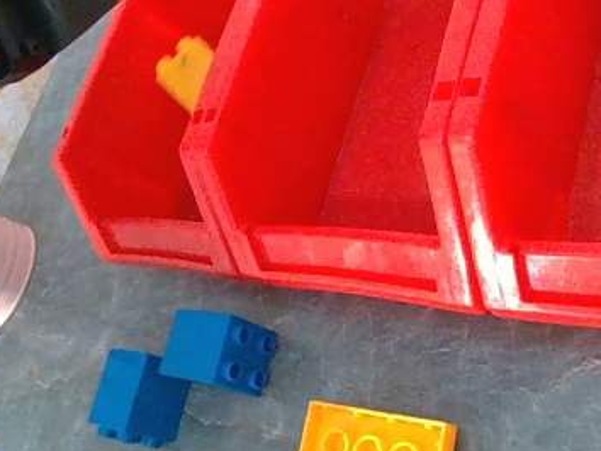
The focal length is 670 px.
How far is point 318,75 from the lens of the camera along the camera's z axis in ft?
1.048

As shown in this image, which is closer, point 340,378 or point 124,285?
point 340,378

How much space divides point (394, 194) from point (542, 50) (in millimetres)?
101

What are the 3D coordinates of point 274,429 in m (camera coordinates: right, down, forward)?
(-0.012, 0.092, 0.298)

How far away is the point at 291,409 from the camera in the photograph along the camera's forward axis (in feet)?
0.971

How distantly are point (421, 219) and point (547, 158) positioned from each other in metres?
0.071

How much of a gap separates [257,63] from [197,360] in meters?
0.134

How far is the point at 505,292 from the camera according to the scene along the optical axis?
211 millimetres

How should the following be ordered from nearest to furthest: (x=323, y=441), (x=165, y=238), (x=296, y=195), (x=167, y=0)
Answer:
(x=323, y=441) < (x=296, y=195) < (x=165, y=238) < (x=167, y=0)

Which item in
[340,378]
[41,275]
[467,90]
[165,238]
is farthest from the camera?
[41,275]

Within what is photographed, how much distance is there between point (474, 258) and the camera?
212 mm

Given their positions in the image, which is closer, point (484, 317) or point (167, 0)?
point (484, 317)

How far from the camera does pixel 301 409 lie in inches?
11.52

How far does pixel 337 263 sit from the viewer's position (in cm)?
26.5

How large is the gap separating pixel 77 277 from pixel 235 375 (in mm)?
203

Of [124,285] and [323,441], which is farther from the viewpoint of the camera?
[124,285]

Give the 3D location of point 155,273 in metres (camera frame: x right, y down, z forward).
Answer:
(-0.086, 0.029, 0.400)

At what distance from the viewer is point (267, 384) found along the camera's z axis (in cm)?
31.1

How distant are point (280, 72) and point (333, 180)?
0.060 metres

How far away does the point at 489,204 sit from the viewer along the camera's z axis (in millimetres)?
201

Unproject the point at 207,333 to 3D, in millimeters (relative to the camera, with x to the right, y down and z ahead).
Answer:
(-42, 49, 303)

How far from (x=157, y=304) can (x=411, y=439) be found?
194 millimetres

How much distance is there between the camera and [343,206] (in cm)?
31.9
